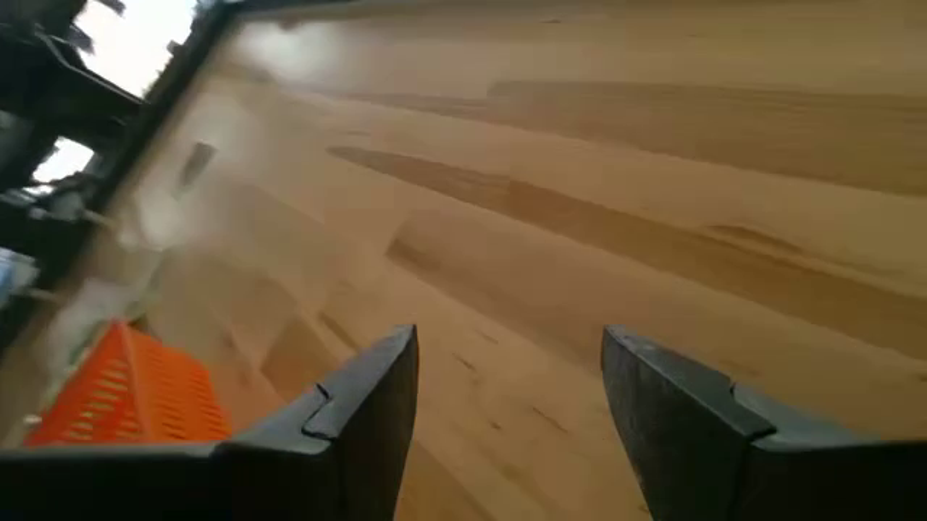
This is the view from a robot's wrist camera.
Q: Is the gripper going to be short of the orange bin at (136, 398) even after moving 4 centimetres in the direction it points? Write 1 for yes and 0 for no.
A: 1
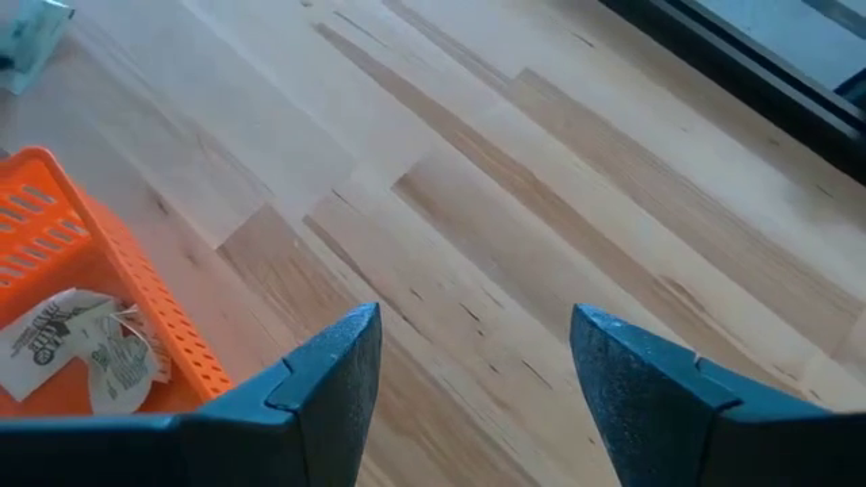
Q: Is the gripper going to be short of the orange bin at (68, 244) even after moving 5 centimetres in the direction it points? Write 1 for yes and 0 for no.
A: 1
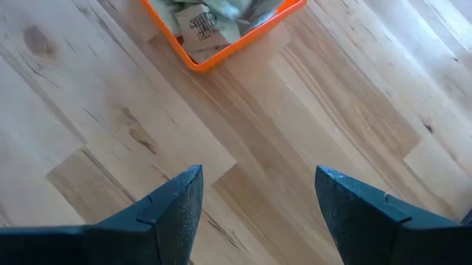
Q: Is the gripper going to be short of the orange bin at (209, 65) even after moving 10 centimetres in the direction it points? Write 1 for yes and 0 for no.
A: 0
